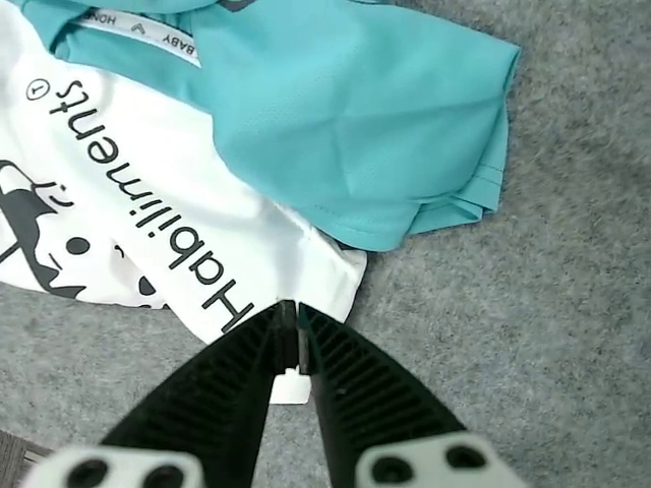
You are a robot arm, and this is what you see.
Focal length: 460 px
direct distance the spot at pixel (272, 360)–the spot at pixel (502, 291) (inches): 6.8
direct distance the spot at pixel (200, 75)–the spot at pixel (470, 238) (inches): 6.1
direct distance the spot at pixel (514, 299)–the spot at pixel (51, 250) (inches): 9.1
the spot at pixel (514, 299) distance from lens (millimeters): 250
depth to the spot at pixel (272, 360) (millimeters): 116
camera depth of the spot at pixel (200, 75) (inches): 8.2
